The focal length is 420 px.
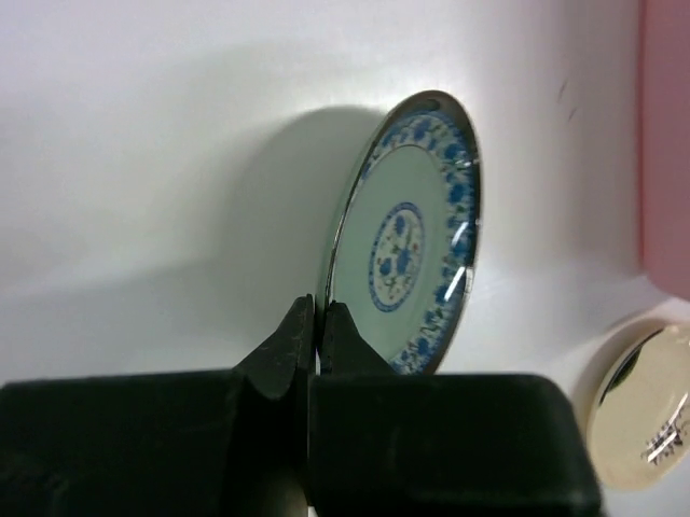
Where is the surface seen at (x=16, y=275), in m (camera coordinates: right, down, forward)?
(-0.138, 0.007, 0.173)

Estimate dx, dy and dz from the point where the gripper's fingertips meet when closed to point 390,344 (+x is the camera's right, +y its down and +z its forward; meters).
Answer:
(0.027, 0.023, 0.059)

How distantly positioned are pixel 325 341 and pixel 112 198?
0.130 meters

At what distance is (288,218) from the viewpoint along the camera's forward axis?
8.25 inches

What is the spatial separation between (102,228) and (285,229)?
0.080m

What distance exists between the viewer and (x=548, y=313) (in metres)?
0.292

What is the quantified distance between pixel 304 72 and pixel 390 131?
0.060 metres

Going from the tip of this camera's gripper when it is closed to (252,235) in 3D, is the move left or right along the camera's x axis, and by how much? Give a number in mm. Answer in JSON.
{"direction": "left", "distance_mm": 40}

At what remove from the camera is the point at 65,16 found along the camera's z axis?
0.160 meters

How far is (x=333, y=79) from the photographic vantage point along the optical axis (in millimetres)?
203

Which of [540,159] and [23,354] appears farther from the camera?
[540,159]

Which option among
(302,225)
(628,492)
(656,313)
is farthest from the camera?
(628,492)

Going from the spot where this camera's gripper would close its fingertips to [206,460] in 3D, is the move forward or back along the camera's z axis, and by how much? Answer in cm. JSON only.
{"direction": "back", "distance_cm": 11.7}

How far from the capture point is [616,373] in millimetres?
319

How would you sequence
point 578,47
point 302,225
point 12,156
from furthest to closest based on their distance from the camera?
1. point 578,47
2. point 302,225
3. point 12,156

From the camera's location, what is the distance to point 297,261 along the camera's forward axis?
217 millimetres

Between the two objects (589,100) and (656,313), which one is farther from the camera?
(656,313)

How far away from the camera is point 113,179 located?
178 millimetres

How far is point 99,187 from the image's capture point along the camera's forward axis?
0.177 meters

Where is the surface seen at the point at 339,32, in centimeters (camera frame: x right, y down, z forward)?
(-0.5, -10.7, 19.9)

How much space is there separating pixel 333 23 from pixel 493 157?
0.116 meters

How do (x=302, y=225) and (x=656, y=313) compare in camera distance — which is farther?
(x=656, y=313)

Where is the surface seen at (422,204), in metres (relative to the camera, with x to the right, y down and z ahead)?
(0.035, -0.026, 0.201)

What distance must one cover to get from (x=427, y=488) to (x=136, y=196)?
0.613 ft

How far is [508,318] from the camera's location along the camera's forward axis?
0.279m

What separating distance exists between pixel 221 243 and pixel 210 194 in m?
0.024

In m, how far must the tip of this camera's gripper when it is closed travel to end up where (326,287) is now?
0.015
